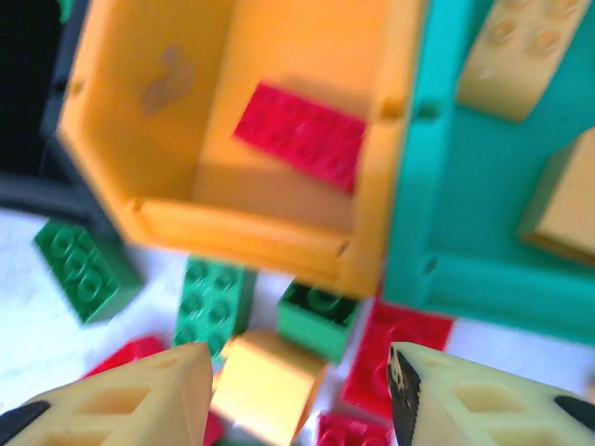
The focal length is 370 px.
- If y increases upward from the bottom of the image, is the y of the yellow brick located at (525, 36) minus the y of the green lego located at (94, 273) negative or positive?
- positive
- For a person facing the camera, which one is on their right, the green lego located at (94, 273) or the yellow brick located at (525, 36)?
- the green lego
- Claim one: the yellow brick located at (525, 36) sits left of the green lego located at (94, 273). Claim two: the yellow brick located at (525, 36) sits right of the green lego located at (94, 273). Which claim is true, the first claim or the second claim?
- the second claim
